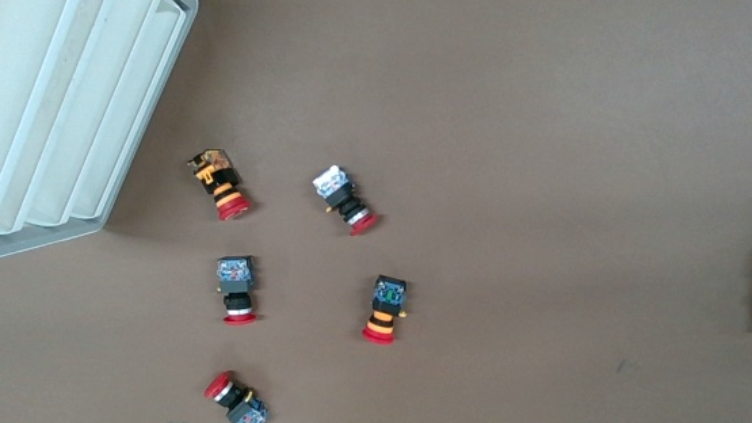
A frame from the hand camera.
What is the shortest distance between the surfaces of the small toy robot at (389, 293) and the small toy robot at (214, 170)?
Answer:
0.167 m.
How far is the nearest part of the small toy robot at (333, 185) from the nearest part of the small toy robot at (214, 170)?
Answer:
0.077 m.
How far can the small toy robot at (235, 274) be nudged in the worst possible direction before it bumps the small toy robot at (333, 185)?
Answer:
0.109 m.
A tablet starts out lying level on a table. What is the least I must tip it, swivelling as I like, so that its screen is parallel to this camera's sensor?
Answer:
6°.
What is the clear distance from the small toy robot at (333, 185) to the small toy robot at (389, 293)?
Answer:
0.055 m.
